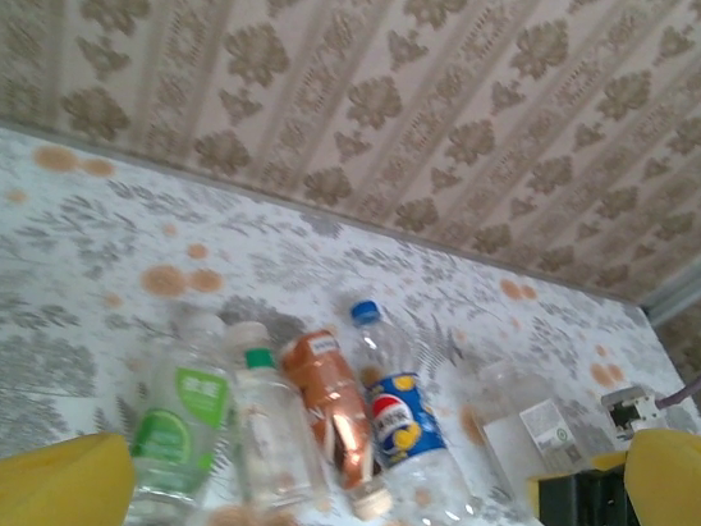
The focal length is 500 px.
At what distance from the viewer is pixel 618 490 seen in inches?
15.44

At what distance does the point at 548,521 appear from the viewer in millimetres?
421

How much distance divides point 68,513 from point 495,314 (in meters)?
0.668

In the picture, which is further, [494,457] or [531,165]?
[531,165]

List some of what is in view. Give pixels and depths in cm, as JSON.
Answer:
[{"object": "plastic bottles", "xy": [328, 412], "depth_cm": 42.6}]

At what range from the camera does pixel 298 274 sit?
57.9 centimetres

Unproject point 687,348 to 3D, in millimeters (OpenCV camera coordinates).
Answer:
(624, 158, 889)

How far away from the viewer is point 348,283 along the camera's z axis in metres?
0.605

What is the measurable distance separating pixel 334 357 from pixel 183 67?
0.345m

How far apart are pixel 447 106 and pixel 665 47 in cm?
25.7

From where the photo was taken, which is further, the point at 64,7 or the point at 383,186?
the point at 383,186

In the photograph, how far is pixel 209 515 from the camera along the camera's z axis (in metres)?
0.378

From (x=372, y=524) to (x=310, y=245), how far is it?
1.055ft

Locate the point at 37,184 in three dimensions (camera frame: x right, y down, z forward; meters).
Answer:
(-0.307, -0.077, 0.499)

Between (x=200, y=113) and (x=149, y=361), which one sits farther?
(x=200, y=113)

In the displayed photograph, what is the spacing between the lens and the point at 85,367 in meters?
0.408

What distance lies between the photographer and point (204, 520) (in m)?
0.374

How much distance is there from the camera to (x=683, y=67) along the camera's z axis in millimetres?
580
